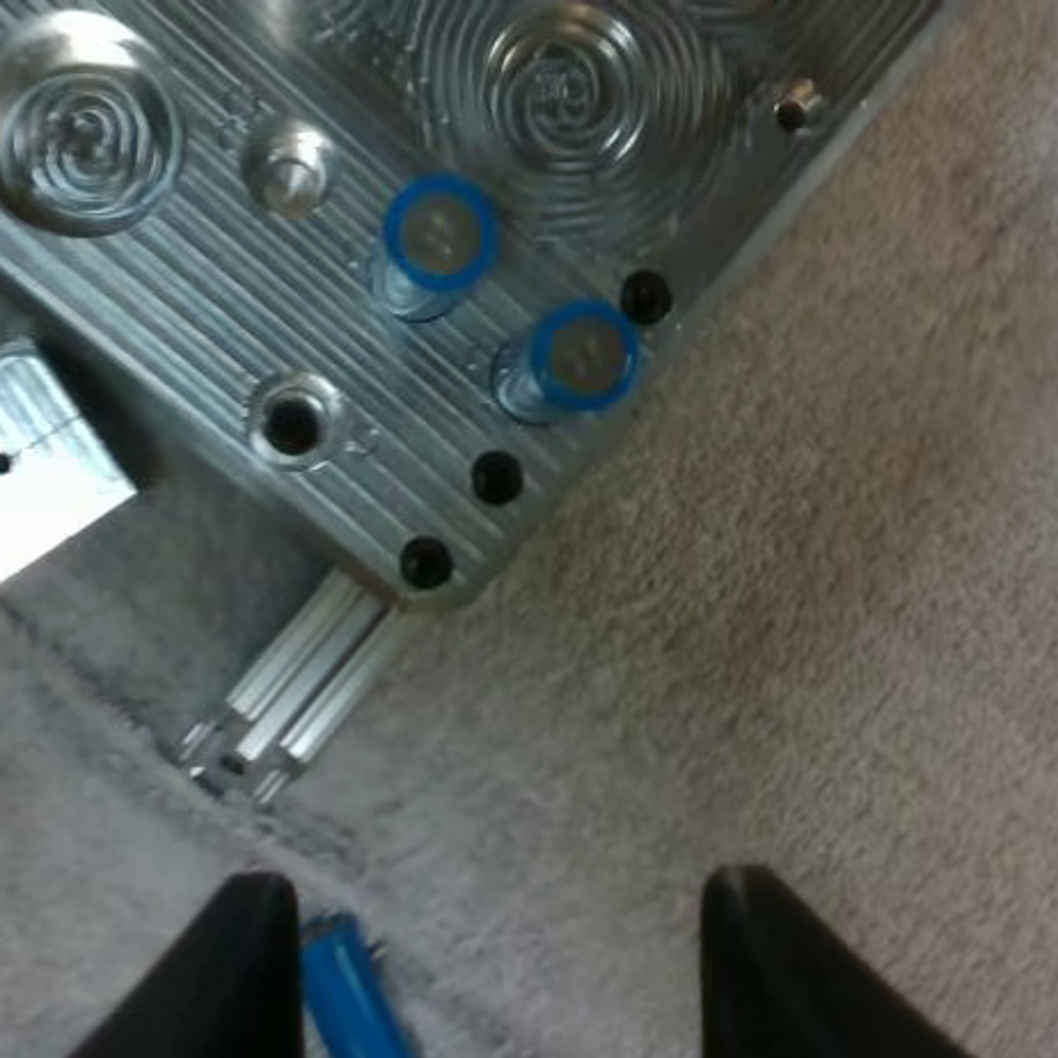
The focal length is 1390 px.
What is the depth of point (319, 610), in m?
0.307
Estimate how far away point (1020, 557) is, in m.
0.346
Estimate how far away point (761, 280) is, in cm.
33.4
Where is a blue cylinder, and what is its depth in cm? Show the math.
Pixel: (436, 253)
Edges: (387, 213), (475, 283)
Apparent size = √((475 - 387)² + (283 - 213)²) = 112 px
Physical size ≈ 1.8 cm
Depth = focal length · physical size / apparent size = 1390 · 1.8 / 112 = 22.3 cm
